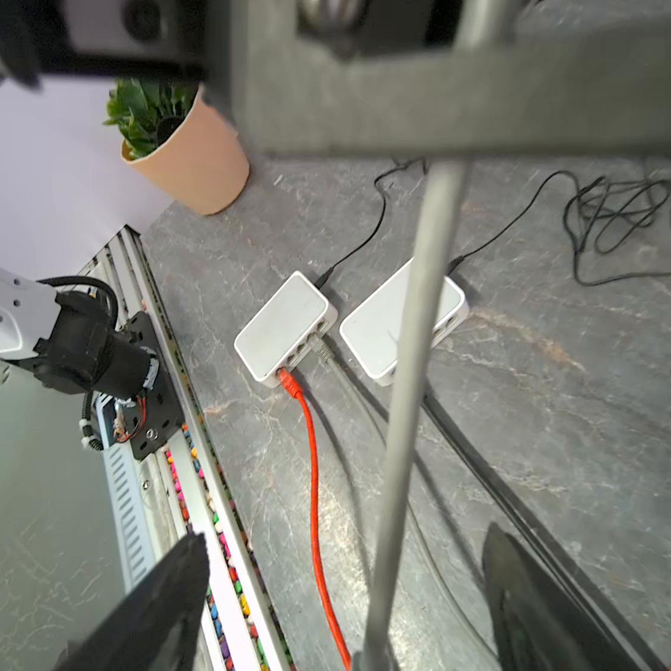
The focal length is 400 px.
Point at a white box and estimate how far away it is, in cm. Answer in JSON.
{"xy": [273, 341], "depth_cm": 41.1}
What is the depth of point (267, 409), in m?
0.41
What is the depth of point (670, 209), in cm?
31.1
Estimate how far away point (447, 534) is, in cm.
29.2
